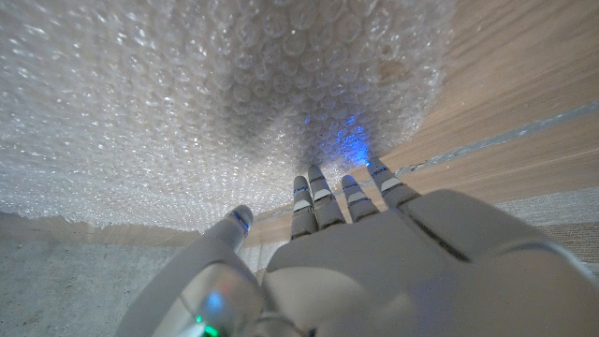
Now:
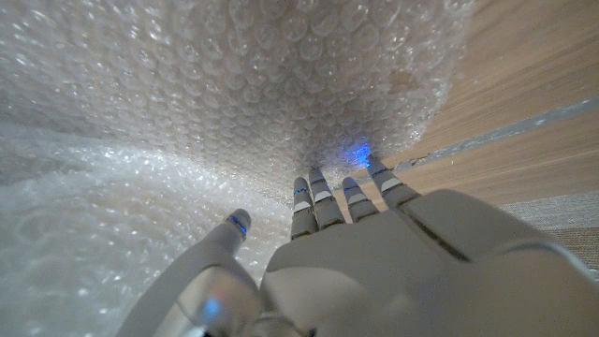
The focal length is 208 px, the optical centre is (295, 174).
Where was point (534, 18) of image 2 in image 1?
[508, 56]
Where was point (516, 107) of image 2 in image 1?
[501, 121]
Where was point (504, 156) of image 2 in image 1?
[495, 161]
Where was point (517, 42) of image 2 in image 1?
[496, 73]
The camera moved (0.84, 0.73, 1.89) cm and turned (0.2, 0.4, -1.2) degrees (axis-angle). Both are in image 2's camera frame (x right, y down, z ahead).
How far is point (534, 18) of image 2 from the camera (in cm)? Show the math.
Match in image 1: (508, 56)
Lens distortion: small, but non-square pixels can throw off triangulation
Estimated depth: about 8.4 cm
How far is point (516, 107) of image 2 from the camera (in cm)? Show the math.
Match in image 1: (501, 121)
Lens distortion: small
Without the rotation = (501, 121) rotated by (-0.2, -0.4, 1.2) degrees = (499, 126)
Disparity in y = 126 - 107 = 19 px
Pixels from centre = 126 - 174 = -48 px
Depth = (focal length * move down - pixels from centre * move ahead) / disparity = (208 * 0.73 - (-48) * 1.89) / 19 = (151.84 - (-90.72)) / 19 = 242.56 / 19 = 12.8 cm
